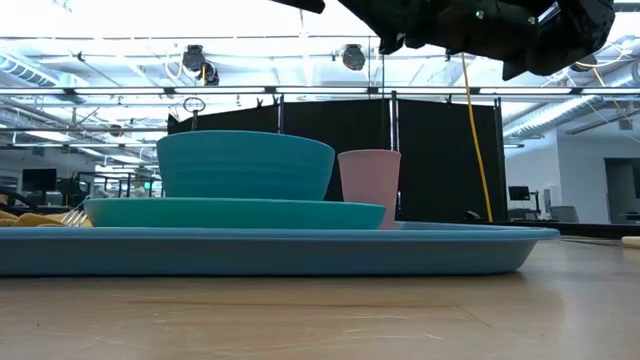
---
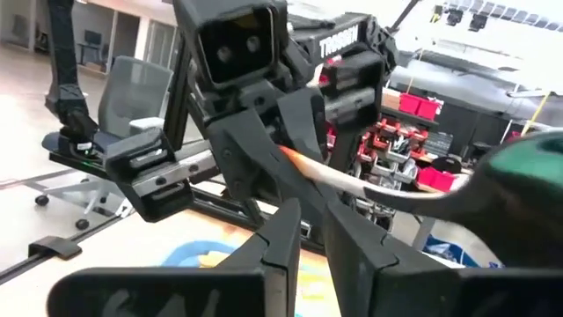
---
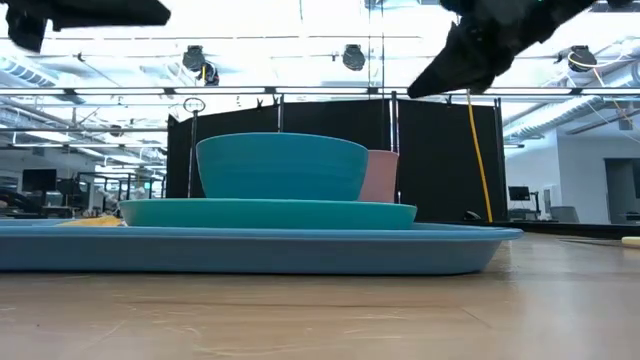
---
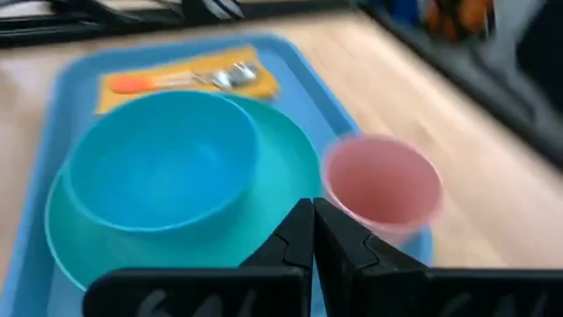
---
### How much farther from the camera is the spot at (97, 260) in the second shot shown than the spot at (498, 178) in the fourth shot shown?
0.053 m.

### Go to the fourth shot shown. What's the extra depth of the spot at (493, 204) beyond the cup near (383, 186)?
About 0.087 m.

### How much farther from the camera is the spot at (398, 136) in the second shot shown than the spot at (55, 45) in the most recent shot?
1.566 m.

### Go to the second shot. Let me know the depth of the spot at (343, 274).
About 0.082 m.

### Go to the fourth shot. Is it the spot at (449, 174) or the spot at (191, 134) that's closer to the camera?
The spot at (191, 134).

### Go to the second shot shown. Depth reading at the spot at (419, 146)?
About 2.086 m.

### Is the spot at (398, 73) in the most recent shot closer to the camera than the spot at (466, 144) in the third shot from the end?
Yep.

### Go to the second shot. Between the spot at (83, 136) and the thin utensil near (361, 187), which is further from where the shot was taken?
The spot at (83, 136).

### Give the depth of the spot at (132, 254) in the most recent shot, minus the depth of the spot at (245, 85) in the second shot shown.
0.050 m.

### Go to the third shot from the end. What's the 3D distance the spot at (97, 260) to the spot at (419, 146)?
About 2.126 m.

